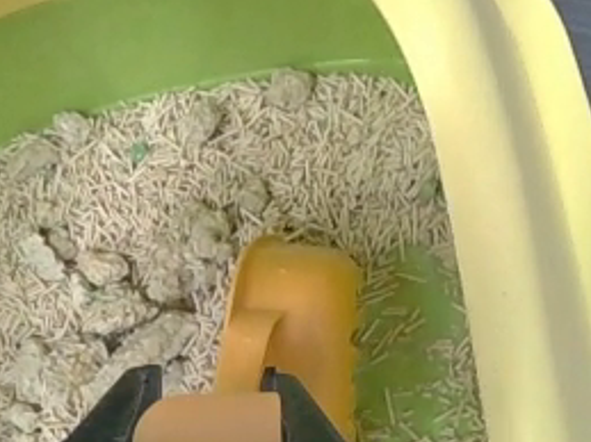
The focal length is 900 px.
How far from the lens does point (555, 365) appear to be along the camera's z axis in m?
0.169

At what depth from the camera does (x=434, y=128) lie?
0.177 m

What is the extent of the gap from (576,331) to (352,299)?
3.07 inches

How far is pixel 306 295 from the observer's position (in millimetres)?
240

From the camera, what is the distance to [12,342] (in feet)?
1.050

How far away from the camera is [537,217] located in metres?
0.179

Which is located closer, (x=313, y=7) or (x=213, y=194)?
(x=313, y=7)

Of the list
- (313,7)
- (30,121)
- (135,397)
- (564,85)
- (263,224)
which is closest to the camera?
(135,397)

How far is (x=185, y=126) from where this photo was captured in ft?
1.065

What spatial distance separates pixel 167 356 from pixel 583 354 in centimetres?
15.7

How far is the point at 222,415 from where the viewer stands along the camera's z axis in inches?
4.47

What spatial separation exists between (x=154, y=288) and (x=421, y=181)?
98 mm

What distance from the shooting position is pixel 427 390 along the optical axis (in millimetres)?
293

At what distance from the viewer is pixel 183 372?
302 millimetres

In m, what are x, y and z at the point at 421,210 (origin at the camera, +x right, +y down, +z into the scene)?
(0.041, -0.003, 0.302)

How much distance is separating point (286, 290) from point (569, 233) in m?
0.076

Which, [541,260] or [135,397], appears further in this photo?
[541,260]

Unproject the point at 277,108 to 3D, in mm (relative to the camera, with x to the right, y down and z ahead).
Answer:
(-7, -39, 320)

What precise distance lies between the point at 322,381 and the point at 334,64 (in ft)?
0.422

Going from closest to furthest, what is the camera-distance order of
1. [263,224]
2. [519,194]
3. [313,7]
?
[519,194], [313,7], [263,224]

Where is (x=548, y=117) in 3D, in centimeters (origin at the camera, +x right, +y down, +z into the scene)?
(5.8, -2.4, 21.6)

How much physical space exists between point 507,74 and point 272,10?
0.116 m

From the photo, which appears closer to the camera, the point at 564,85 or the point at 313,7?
the point at 564,85
